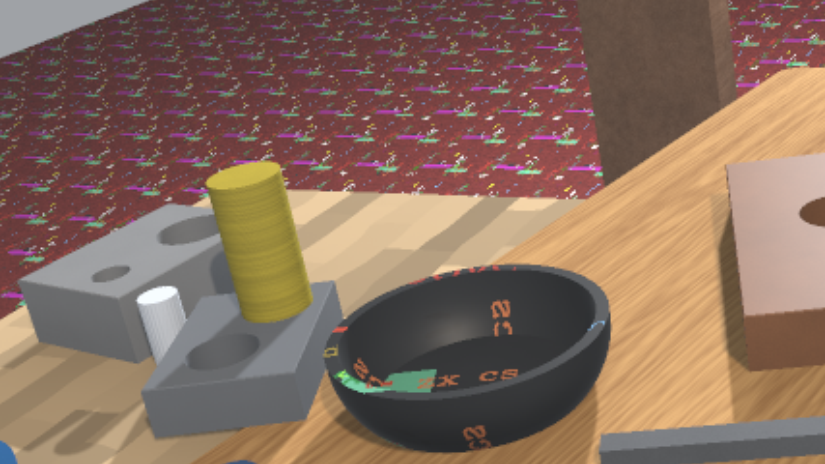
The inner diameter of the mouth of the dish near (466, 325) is 9.2 centimetres.
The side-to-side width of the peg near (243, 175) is 2.8 centimetres.
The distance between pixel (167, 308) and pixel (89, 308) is 4.3 centimetres.
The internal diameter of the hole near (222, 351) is 2.8 centimetres.
